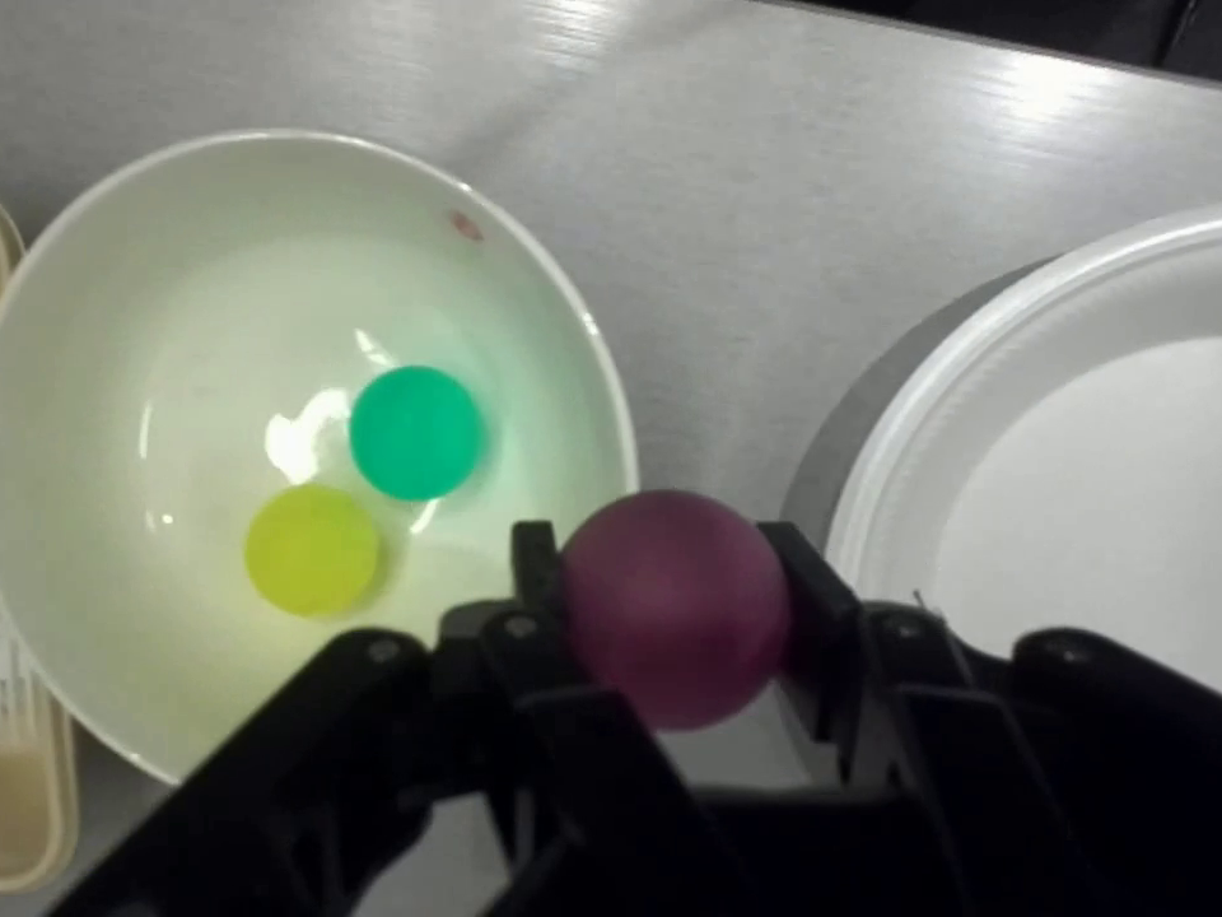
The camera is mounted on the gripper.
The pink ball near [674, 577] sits 14.6 centimeters from the camera.
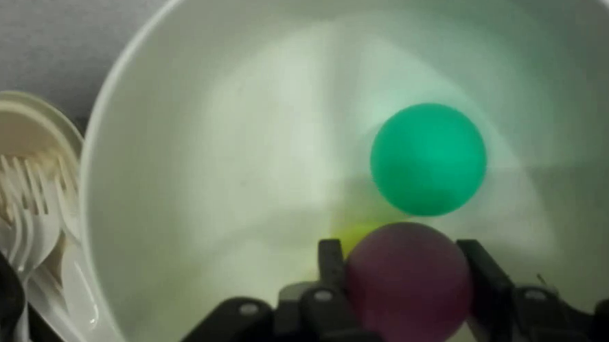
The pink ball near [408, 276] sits 14.5 centimeters from the camera.
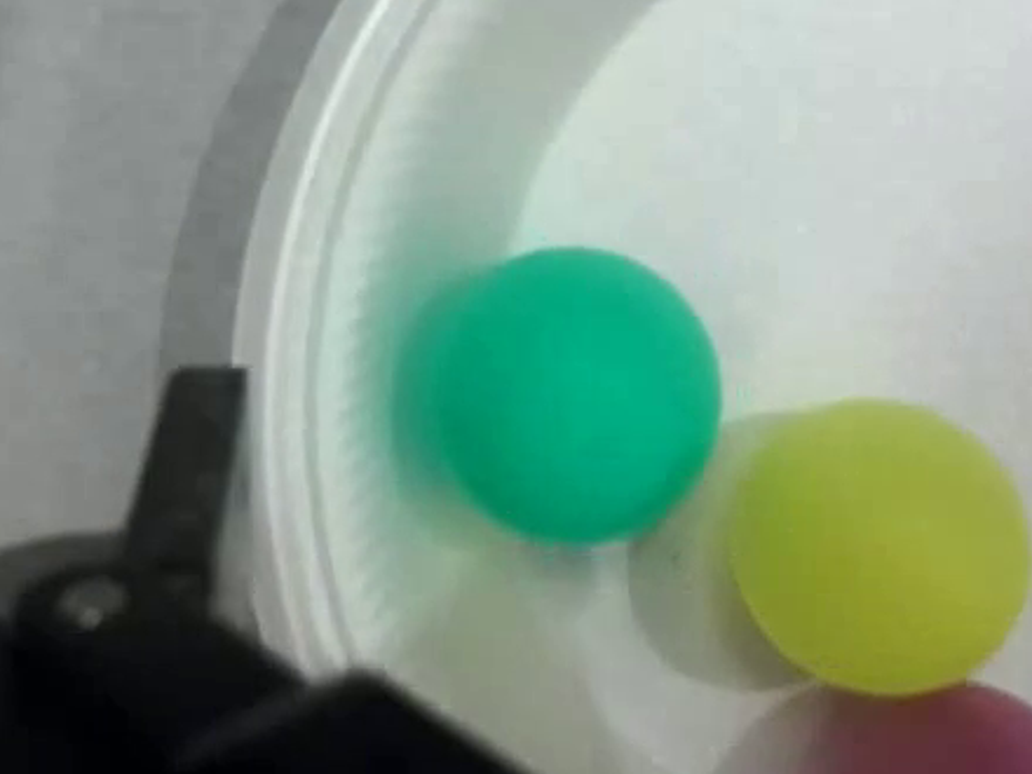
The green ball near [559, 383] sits 23.2 centimeters from the camera.
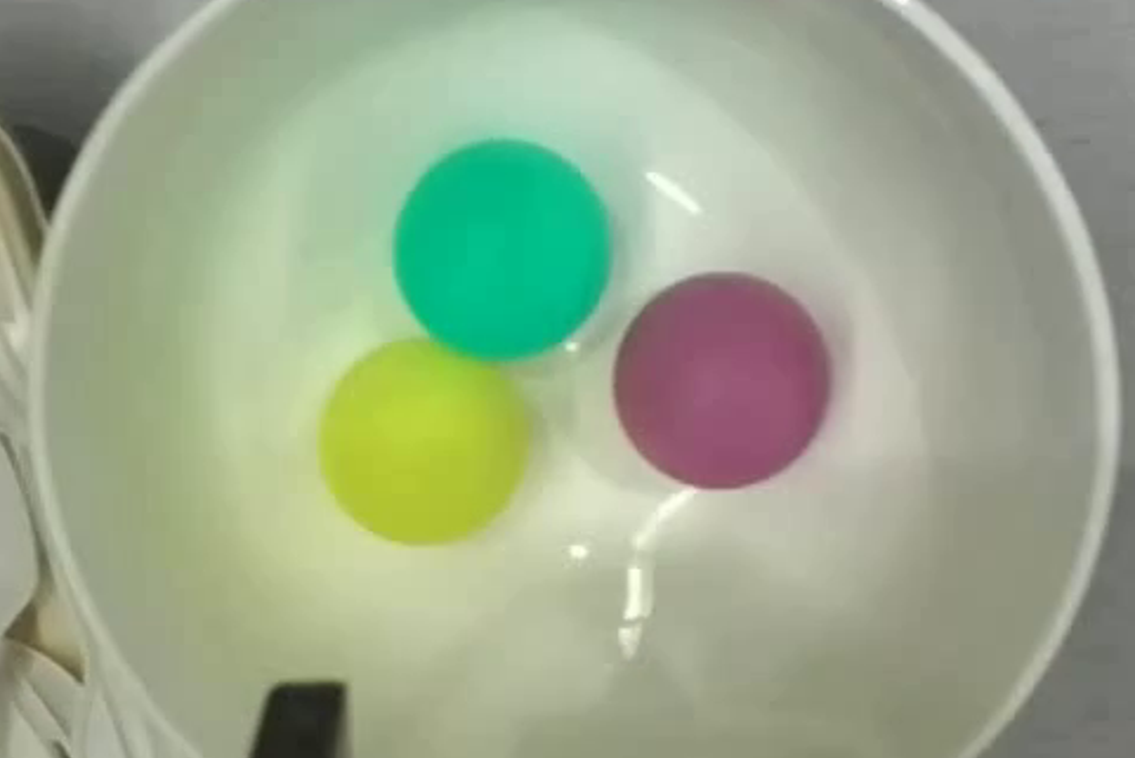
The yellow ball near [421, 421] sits 33.5 centimeters from the camera.
